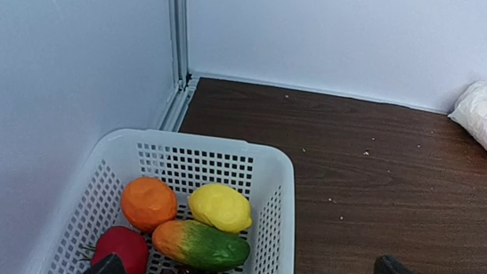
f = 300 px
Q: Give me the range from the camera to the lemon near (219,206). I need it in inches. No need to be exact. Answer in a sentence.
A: The range from the camera to the lemon near (219,206) is 14 inches.
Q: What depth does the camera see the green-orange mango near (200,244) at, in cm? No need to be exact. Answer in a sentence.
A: From the viewpoint of this photo, the green-orange mango near (200,244) is 33 centimeters away.
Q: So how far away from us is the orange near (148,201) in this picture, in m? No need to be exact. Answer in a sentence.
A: From the lens, the orange near (148,201) is about 0.37 meters away.
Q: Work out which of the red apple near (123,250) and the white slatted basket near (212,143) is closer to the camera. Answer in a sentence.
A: In the comparison between the red apple near (123,250) and the white slatted basket near (212,143), the closer to the camera is the red apple.
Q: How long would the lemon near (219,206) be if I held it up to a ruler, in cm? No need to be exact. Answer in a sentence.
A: Taking its longest dimension, the lemon near (219,206) measures about 9 centimeters.
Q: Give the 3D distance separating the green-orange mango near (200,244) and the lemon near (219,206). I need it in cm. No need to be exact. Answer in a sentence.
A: The actual distance between the green-orange mango near (200,244) and the lemon near (219,206) is close to 6 centimeters.
